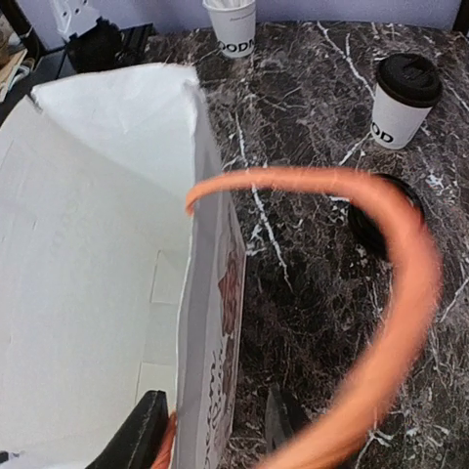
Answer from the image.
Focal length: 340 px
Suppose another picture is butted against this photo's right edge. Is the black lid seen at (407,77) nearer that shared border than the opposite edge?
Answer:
Yes
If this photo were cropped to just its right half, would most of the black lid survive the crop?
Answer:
Yes
